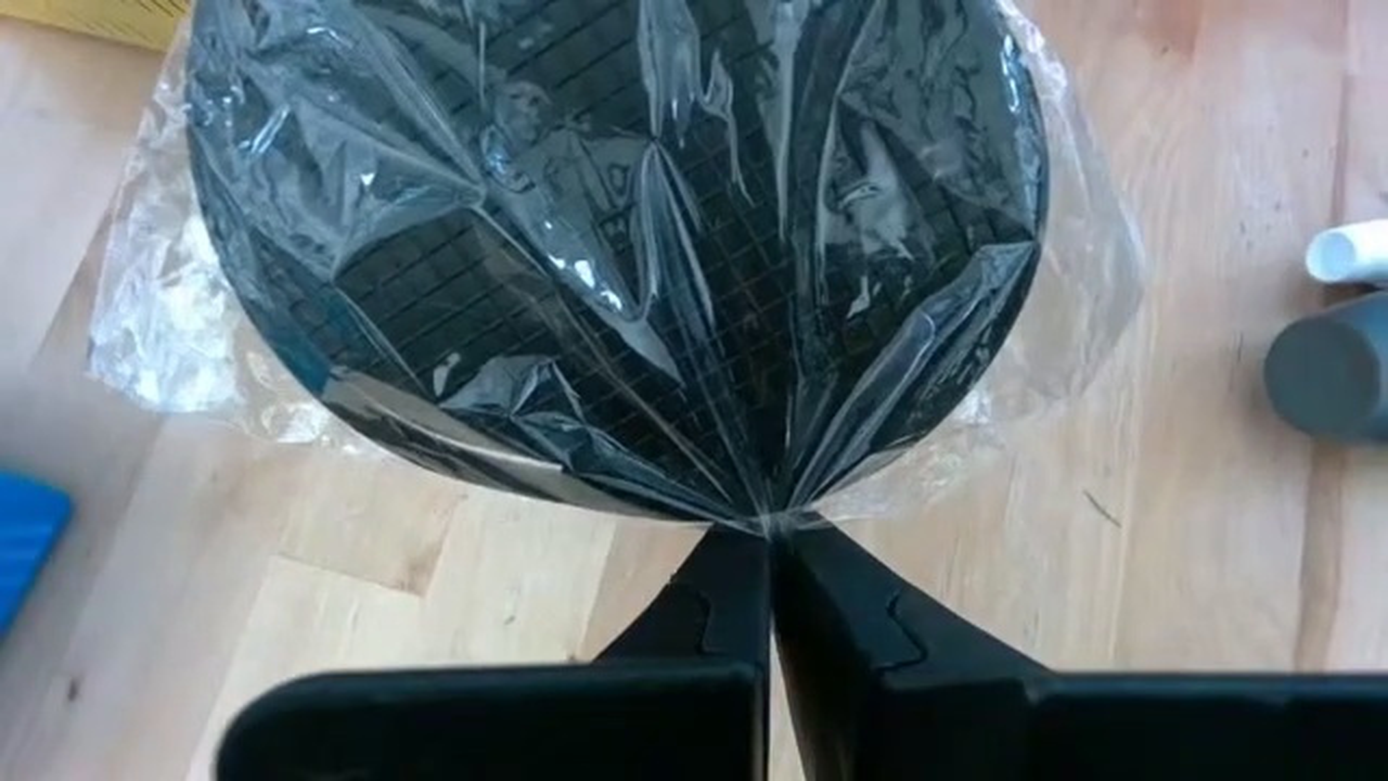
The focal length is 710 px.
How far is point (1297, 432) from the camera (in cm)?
20.1
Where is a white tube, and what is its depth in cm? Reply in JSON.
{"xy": [1347, 257], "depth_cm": 19.1}
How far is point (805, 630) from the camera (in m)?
0.082
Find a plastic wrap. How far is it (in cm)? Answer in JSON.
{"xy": [658, 248], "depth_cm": 9.5}
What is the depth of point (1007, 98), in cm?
9.8
